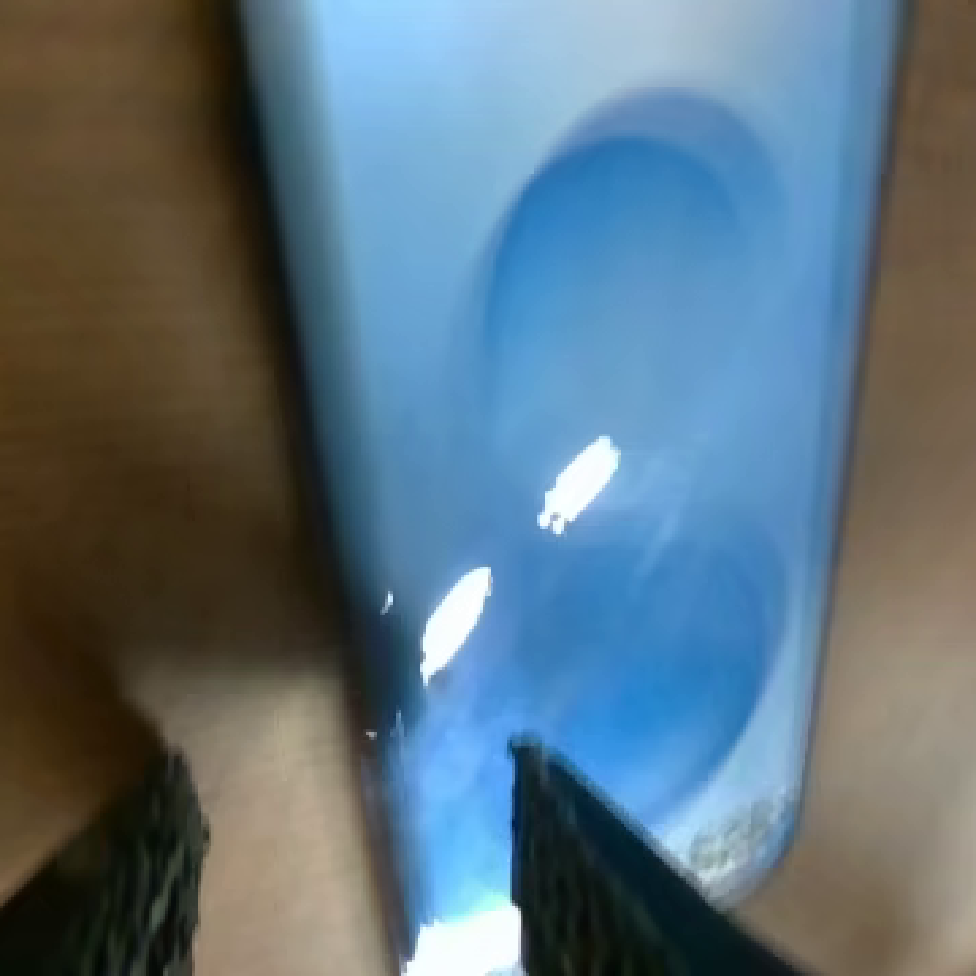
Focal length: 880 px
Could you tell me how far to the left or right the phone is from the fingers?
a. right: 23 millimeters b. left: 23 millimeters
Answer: a.
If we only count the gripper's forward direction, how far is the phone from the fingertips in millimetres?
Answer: 28 millimeters
